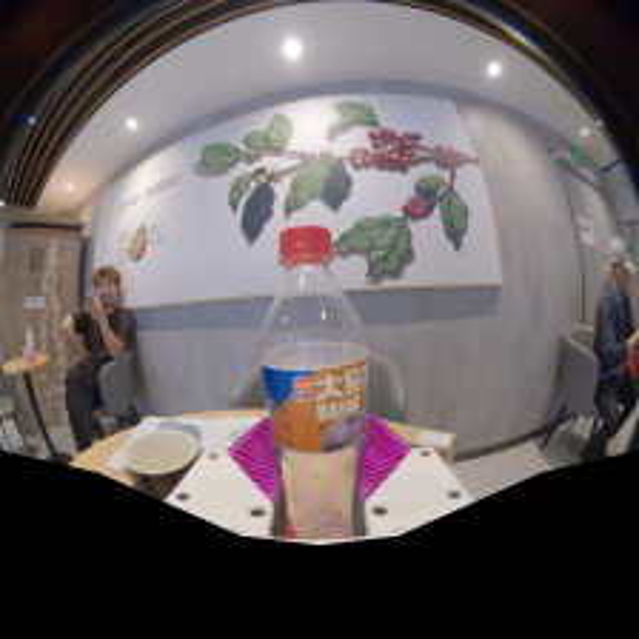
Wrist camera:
Of the two, the spot at (132, 175) and the spot at (500, 295), which one is farther back? Reply in plain English. The spot at (132, 175), it's more distant.
Give the depth of the spot at (226, 383) relative to the camera. Give it in m. Round it. Reply in plain English. Somewhere near 1.4 m.
For this image, determine the depth of the spot at (152, 255). Give it in m. Round it. Reply in plain English. Approximately 1.3 m.
Find the depth of the spot at (238, 155). Give it in m. Round it. Reply in plain English. Looks like 1.2 m.
